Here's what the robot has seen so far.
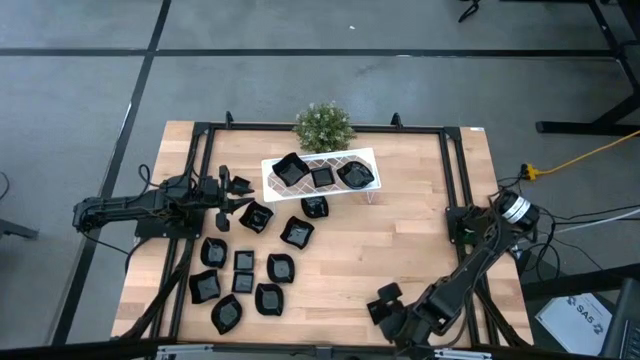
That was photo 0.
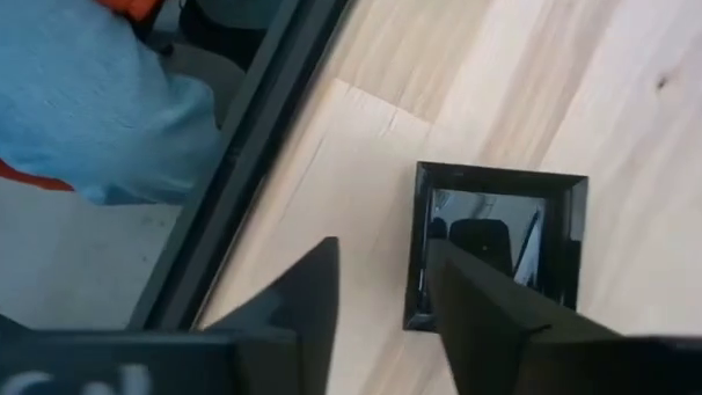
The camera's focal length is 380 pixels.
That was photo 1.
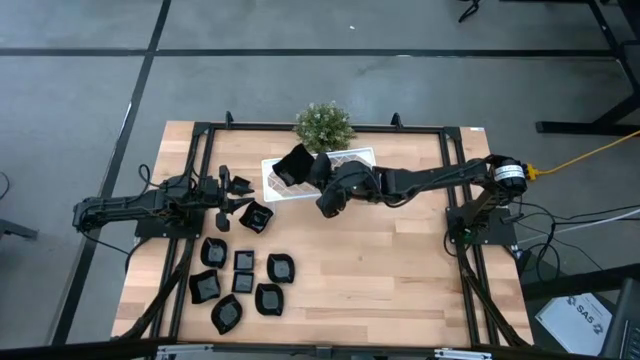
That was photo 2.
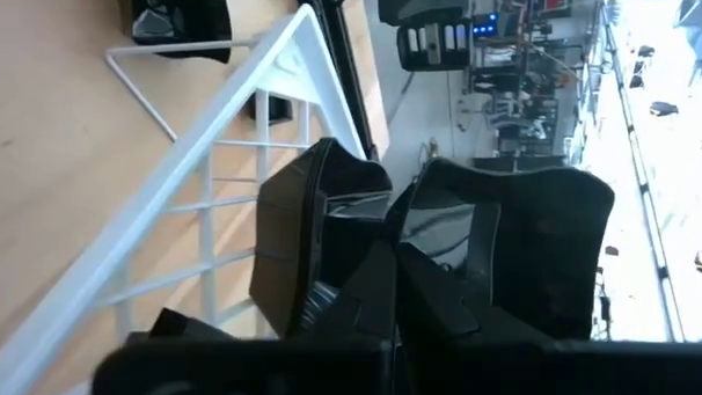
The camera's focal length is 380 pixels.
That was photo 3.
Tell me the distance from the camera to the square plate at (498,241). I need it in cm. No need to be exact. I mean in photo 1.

About 14 centimetres

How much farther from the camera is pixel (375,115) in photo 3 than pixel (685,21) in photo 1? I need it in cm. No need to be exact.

55 centimetres

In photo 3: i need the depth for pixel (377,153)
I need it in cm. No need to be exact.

About 70 centimetres

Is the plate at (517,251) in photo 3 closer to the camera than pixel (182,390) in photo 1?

No

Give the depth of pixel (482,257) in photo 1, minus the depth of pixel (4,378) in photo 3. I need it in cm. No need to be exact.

5 centimetres

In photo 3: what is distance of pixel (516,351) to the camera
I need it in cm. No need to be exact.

About 4 centimetres

